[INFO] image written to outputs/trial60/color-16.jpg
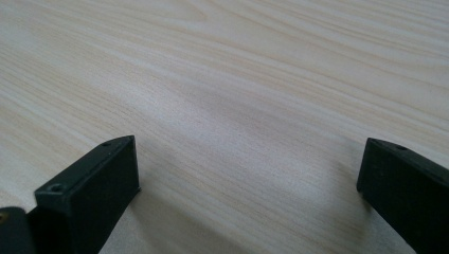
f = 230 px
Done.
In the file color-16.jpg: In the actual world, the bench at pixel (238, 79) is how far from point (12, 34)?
7.5 inches
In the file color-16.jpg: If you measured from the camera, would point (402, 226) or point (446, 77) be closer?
point (402, 226)
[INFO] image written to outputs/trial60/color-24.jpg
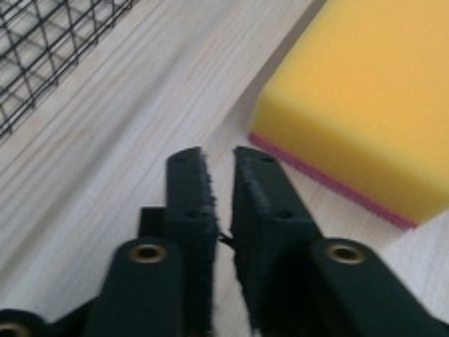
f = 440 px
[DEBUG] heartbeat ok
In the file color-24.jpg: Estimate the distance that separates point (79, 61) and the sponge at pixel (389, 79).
4.8 inches
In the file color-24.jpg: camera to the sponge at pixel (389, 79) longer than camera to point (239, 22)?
nope
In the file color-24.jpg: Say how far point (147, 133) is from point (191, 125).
0.7 inches
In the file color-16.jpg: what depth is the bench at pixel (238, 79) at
6.2 inches
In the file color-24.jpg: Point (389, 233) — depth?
6.4 inches
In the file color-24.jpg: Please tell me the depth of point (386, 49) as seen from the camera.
6.4 inches
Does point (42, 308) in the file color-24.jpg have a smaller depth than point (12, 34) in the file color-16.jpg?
yep
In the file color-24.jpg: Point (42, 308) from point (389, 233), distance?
4.8 inches
